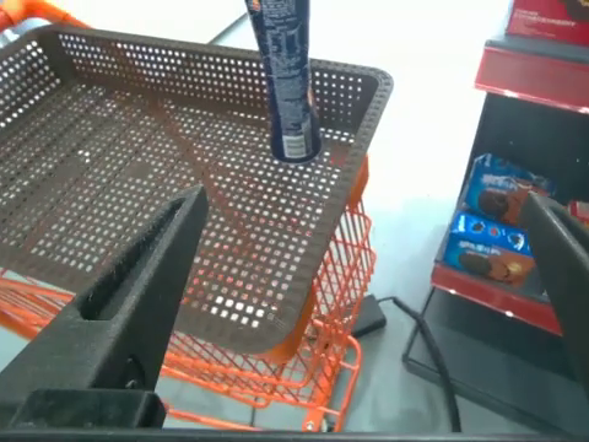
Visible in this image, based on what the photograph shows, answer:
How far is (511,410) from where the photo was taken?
0.858m

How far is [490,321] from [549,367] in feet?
0.537

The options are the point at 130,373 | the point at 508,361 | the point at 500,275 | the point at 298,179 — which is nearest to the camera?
the point at 130,373

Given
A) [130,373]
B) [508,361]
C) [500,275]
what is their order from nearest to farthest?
[130,373]
[500,275]
[508,361]

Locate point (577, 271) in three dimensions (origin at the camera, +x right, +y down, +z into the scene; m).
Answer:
(0.068, 0.012, 0.090)

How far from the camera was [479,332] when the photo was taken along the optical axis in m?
0.959

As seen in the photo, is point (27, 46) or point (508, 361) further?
point (508, 361)

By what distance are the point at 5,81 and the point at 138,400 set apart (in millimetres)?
658

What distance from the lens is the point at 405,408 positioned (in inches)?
36.32

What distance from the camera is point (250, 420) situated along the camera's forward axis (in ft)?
3.218

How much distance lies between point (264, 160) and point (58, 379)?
0.434 metres

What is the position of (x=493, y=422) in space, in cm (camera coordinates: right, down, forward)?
(45.8, 46.4, 87.5)

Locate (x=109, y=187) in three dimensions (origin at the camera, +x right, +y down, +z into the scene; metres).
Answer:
(-0.215, -0.040, 0.494)

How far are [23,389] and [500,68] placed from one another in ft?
1.409

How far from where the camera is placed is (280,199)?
45.6 cm

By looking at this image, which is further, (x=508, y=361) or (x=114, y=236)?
(x=508, y=361)

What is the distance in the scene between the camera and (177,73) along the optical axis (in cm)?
55.9

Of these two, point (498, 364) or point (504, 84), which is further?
point (498, 364)

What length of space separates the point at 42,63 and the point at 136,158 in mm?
238

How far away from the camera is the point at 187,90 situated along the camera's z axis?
568 mm

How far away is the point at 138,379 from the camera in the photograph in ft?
0.295

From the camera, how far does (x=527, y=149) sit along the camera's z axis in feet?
2.297

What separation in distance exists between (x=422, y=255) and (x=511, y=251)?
618 millimetres
